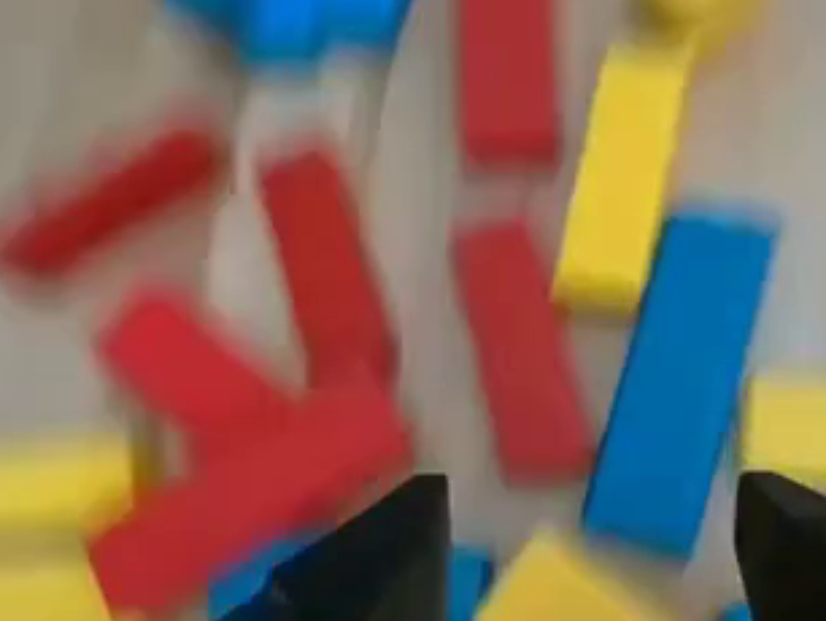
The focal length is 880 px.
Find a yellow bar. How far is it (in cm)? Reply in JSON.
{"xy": [39, 487], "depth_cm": 24.6}
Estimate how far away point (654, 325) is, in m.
0.227
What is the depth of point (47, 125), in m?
0.296
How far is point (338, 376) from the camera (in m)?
0.224
